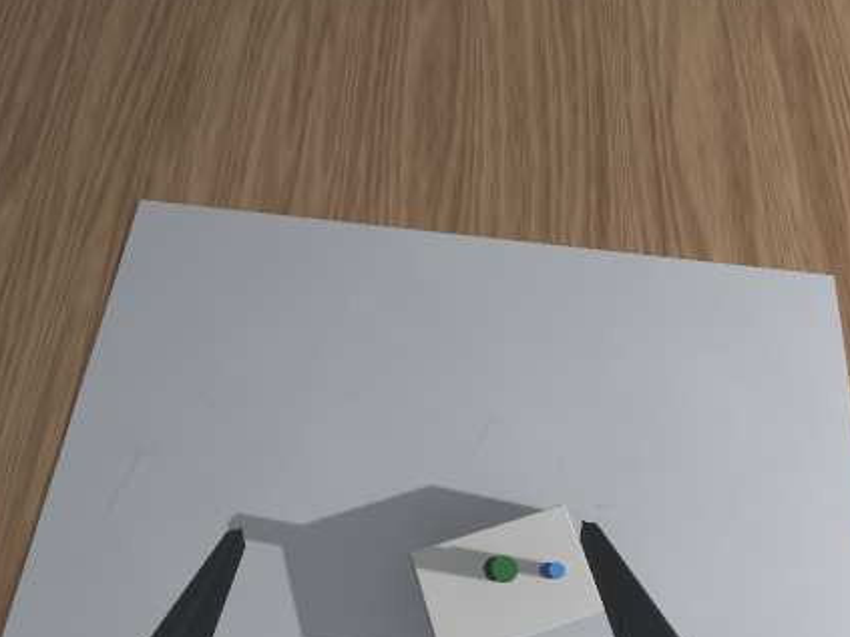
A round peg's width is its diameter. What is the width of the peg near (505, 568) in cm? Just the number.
1

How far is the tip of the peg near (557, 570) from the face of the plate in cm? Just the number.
2

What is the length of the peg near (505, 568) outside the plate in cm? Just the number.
2

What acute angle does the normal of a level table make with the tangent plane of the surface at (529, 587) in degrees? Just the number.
90

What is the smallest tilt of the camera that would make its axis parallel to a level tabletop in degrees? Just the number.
65

